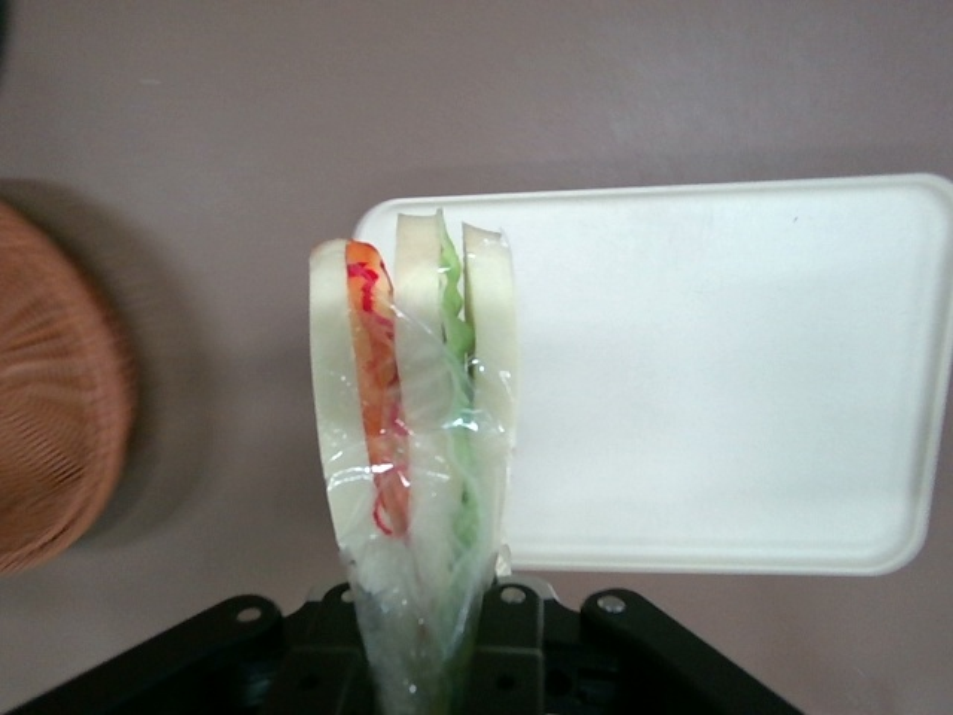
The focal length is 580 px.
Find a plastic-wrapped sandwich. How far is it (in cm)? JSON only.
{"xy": [414, 349], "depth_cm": 14.2}
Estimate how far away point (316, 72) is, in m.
0.368
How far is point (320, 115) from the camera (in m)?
0.374
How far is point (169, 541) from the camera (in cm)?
46.0
